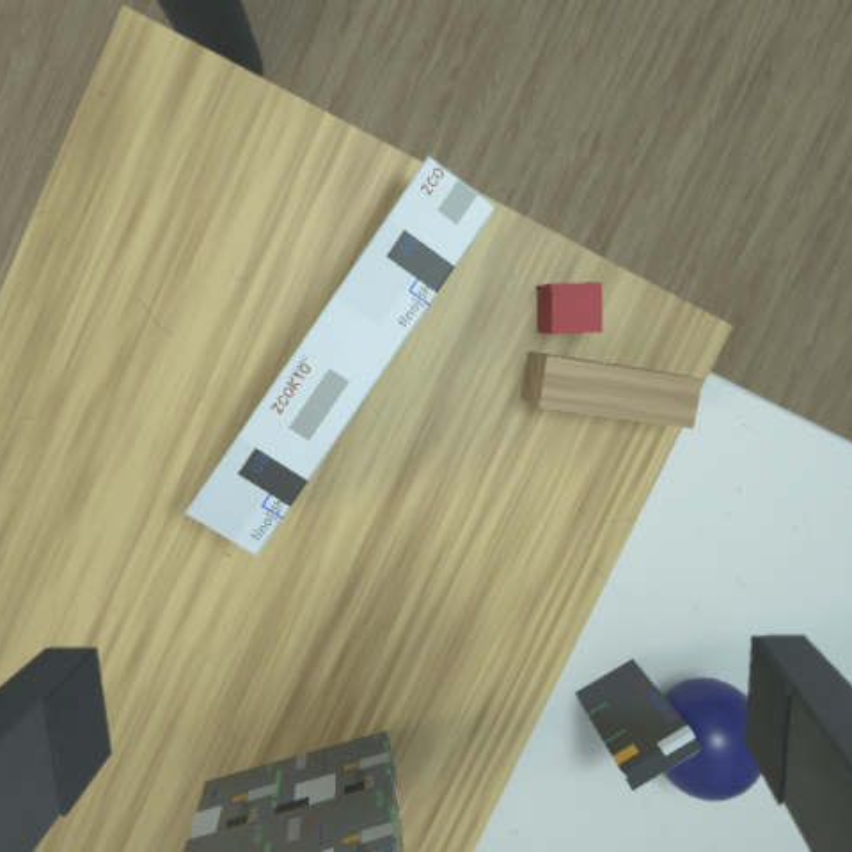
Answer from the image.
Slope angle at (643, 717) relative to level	90°
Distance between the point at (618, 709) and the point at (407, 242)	23.7 cm
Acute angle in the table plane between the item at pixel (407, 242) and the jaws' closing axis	54°
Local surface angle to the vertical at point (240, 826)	0°
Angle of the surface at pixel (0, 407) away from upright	90°
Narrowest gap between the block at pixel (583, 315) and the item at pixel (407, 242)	4.1 cm
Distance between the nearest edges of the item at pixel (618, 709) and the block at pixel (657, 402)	12.5 cm
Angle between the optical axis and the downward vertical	10°
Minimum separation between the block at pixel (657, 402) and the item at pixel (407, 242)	5.6 cm
